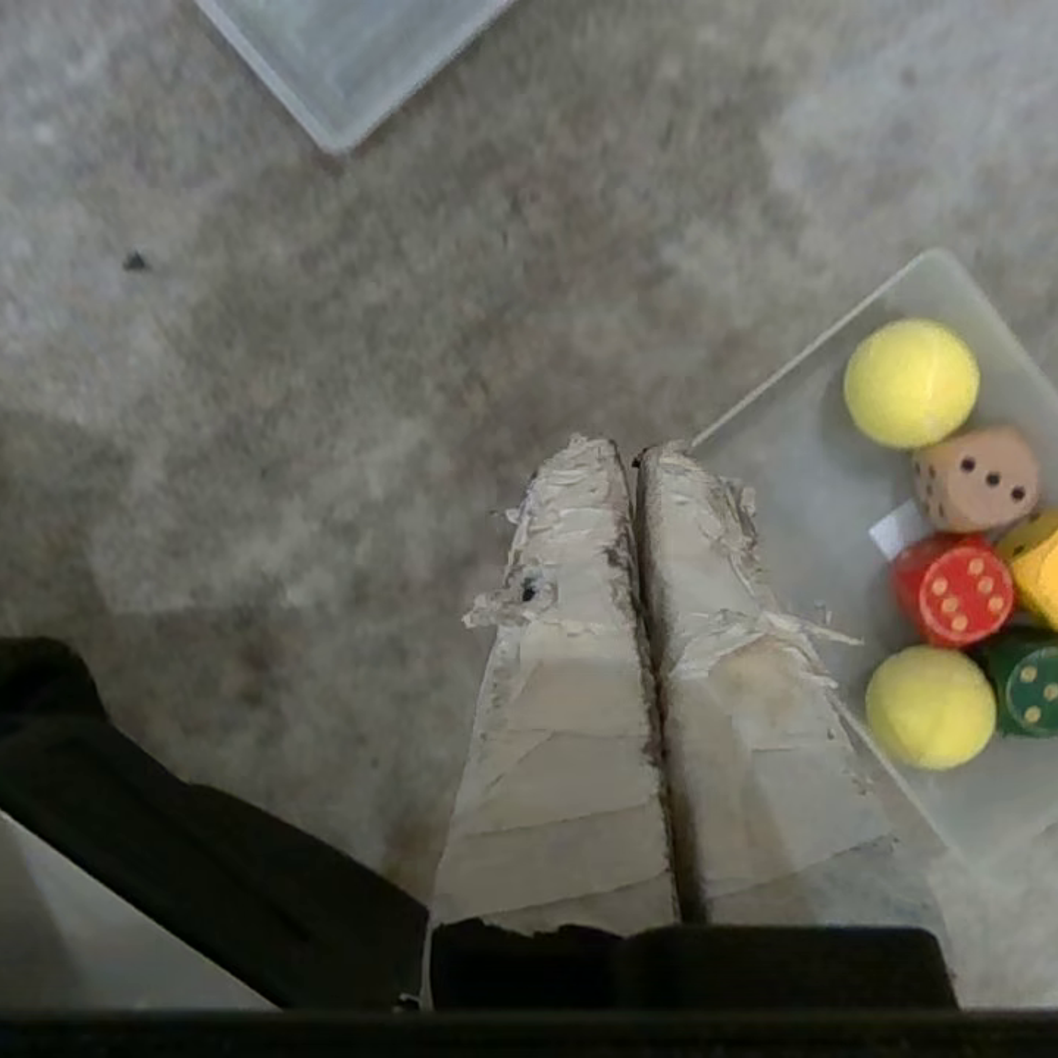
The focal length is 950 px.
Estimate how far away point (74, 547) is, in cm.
56.1
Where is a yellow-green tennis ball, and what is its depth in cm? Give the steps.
Pixel: (913, 372)
Edges: (862, 432), (957, 337)
Apparent span = √((957 - 862)² + (432 - 337)²) = 134 px
True span ≈ 6.3 cm
Distance = focal length × true span / apparent span = 950 × 6.3 / 134 = 44.7 cm
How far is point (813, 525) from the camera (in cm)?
53.8
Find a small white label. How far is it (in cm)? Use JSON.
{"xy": [900, 531], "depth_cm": 53.5}
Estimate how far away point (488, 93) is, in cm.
52.3
